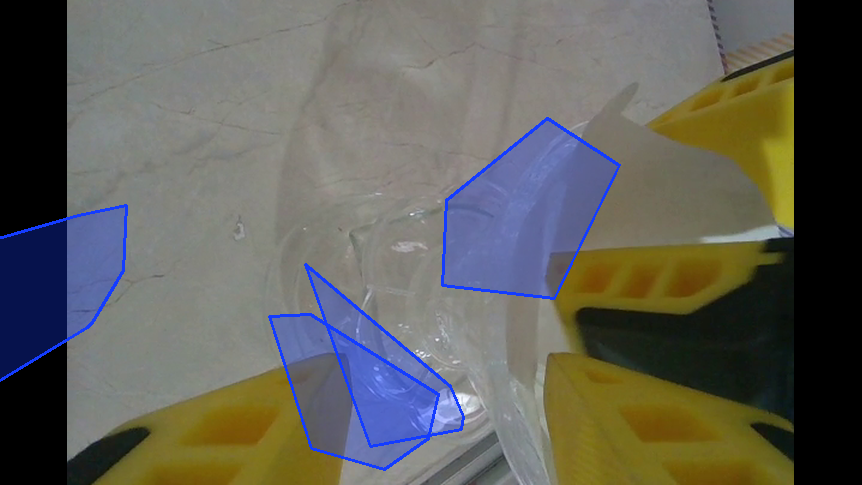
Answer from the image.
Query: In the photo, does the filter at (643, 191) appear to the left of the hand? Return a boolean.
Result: False
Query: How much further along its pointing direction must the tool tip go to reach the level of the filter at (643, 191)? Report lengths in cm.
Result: Depth-wise, along the approach, the filter at (643, 191) lies in front of the fingers by 5.8 cm.
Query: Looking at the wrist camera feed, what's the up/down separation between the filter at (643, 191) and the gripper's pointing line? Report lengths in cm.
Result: In the gripper's frame, the filter at (643, 191)'s up/down displacement from the approach line is 1.4 cm up.
